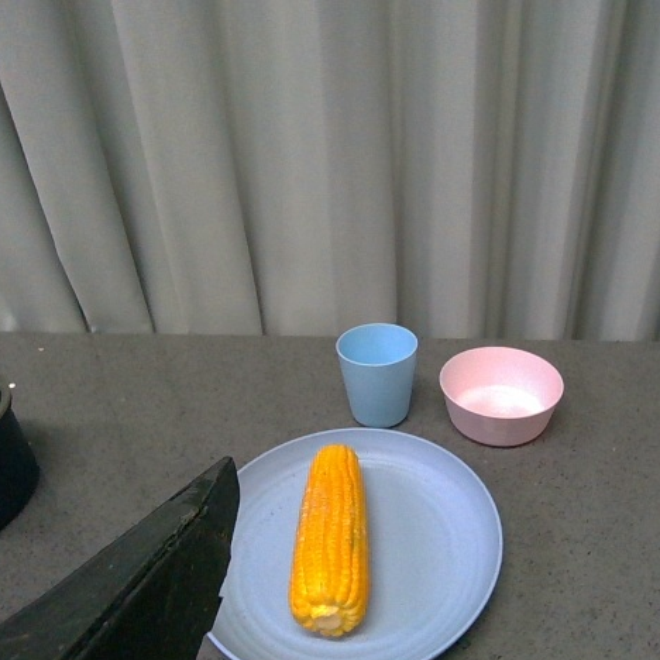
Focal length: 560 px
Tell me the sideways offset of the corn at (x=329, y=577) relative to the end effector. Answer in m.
0.060 m left
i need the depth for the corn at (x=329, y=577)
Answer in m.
0.349 m
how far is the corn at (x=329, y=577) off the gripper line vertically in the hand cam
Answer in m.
0.230 m down
